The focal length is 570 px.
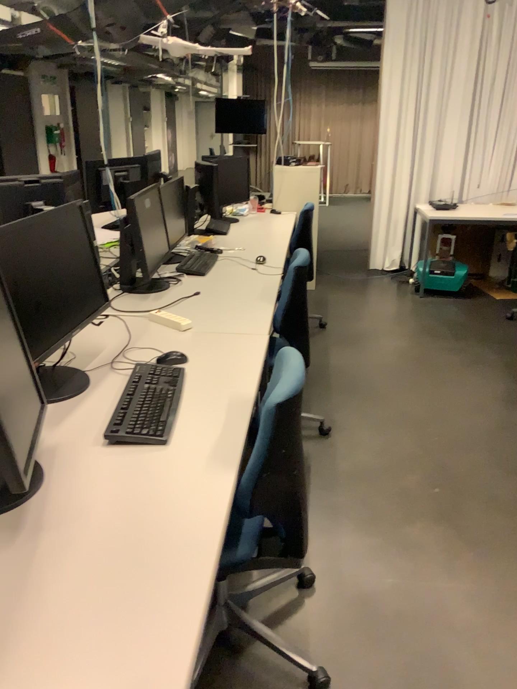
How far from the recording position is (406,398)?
3.30m

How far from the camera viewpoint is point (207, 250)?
11.4 feet

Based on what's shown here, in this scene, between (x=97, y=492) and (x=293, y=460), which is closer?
(x=97, y=492)

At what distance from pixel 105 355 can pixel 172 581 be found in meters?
1.10

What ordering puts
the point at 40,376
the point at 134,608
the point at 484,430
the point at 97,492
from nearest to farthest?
1. the point at 134,608
2. the point at 97,492
3. the point at 40,376
4. the point at 484,430

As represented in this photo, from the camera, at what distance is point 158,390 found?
1.68 meters

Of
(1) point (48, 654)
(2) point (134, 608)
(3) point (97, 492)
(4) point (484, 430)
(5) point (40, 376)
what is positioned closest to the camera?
(1) point (48, 654)

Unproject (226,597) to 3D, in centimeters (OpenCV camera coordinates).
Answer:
(-10, 81, 176)

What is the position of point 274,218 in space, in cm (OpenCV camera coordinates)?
(14, -97, 466)

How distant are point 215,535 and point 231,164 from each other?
399cm

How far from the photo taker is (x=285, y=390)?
1465mm

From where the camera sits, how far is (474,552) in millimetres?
2117

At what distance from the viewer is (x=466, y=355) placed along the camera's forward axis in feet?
12.8

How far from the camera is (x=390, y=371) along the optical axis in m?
3.65

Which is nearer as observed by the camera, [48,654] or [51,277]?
[48,654]

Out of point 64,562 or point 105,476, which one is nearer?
point 64,562

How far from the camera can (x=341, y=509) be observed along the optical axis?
2359 millimetres

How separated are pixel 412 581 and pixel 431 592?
0.07 meters

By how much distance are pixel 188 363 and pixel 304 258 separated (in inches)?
36.9

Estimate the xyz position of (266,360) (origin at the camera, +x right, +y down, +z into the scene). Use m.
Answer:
(0.03, 0.08, 1.99)

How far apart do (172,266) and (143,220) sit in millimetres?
544

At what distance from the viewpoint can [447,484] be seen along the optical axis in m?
2.51

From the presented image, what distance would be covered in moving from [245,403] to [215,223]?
2572 millimetres
